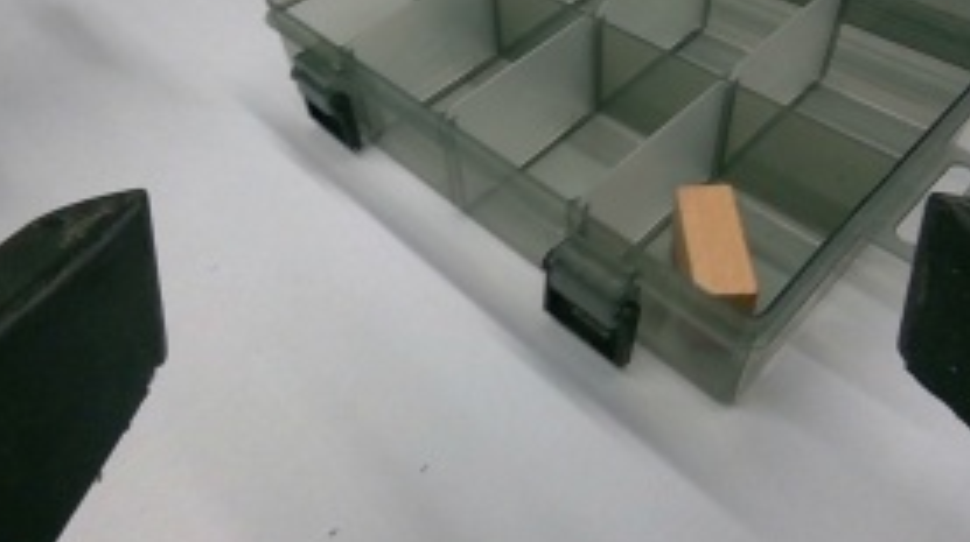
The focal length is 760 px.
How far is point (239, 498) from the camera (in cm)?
18.5
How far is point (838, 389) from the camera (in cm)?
18.7
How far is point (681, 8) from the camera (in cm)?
27.2
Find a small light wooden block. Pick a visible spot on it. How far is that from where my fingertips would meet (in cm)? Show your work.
Where the fingertips would meet: at (521, 211), depth ~ 11.2 cm
Small light wooden block: at (712, 253), depth ~ 18.8 cm
Forward = object depth - fingertip depth = 18.8 - 11.2 = 7.6 cm
Right of the fingertips ~ 5.3 cm
Down from the fingertips ~ 1.5 cm
Straight-line distance = sqrt(forward**2 + right**2 + down**2) = sqrt(7.6**2 + 5.3**2 + 1.5**2) = 9.4 cm
